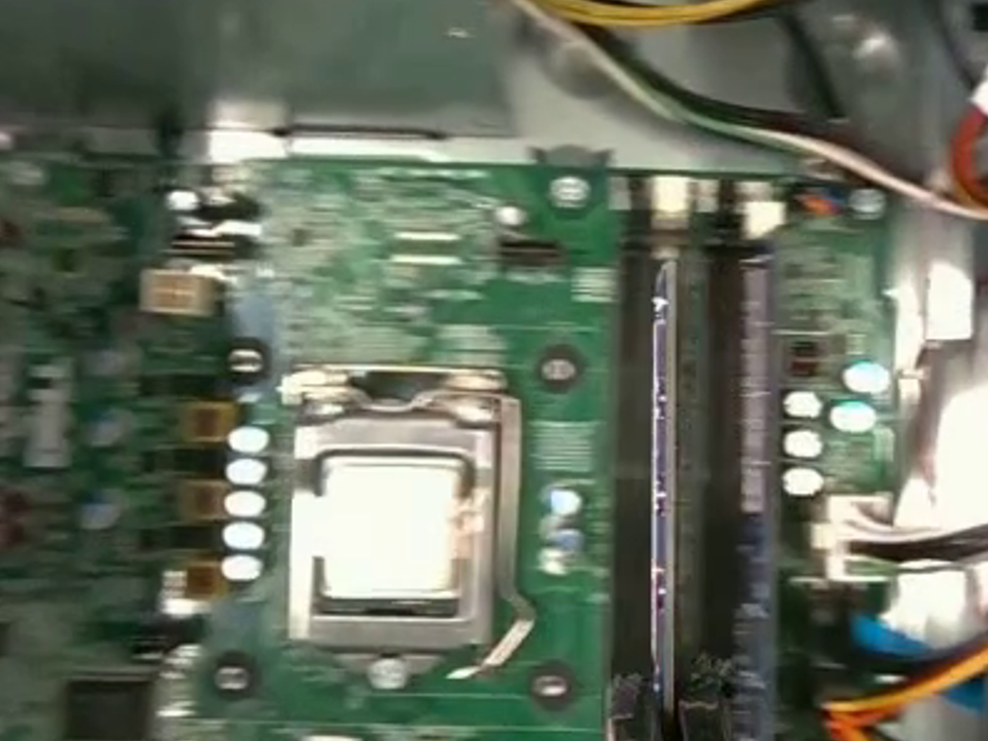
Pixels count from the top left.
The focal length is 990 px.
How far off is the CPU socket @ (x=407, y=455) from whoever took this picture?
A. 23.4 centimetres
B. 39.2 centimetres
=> A.
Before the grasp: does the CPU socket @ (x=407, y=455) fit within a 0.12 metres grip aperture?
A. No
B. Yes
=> B.
